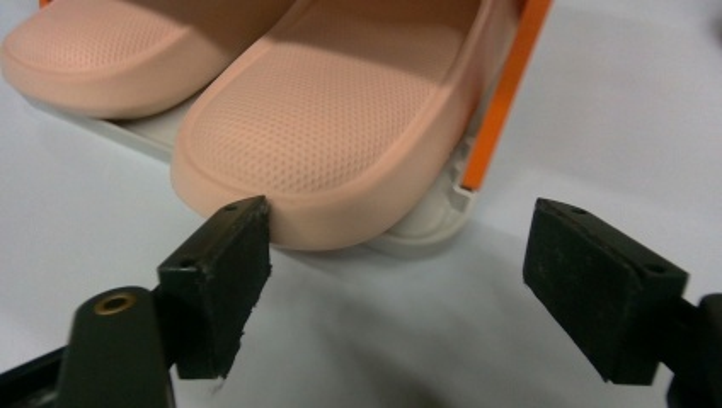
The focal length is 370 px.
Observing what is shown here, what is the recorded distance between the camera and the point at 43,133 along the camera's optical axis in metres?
0.18

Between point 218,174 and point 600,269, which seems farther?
point 218,174

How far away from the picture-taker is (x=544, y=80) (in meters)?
0.19

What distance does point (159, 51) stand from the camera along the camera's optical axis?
0.525 ft

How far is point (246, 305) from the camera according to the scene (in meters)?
0.08

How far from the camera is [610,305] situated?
0.07 meters

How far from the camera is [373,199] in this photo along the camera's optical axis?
115 millimetres

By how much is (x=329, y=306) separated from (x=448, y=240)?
0.165 feet

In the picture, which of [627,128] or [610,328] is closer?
[610,328]

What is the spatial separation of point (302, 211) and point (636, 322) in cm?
8.3

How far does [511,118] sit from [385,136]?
0.288 feet

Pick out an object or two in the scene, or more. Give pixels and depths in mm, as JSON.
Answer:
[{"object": "pink slide", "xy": [314, 111], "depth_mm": 124}]

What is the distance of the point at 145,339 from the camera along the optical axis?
0.06 m

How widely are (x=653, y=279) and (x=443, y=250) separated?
0.08 metres

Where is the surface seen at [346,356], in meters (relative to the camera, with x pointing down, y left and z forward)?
(0.048, 0.004, 0.116)

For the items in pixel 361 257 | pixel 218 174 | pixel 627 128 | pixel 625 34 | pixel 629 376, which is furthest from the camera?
pixel 625 34

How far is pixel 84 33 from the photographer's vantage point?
0.519 ft

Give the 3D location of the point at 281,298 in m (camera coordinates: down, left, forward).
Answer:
(0.033, 0.027, 0.128)
